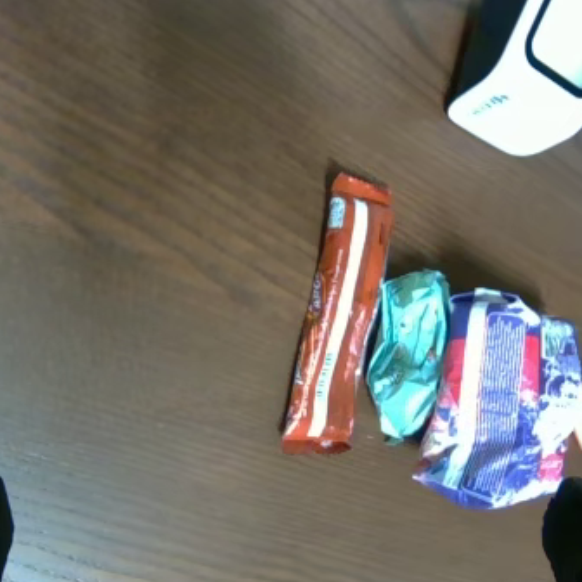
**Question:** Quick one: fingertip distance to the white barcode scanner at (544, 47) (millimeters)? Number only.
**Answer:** 372

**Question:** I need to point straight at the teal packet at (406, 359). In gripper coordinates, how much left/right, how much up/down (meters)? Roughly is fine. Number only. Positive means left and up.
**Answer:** [-0.08, -0.12]

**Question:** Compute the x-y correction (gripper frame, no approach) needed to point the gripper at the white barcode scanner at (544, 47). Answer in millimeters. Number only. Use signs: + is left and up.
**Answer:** [-172, 66]

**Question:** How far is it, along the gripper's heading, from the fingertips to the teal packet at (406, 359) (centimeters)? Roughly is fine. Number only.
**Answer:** 24

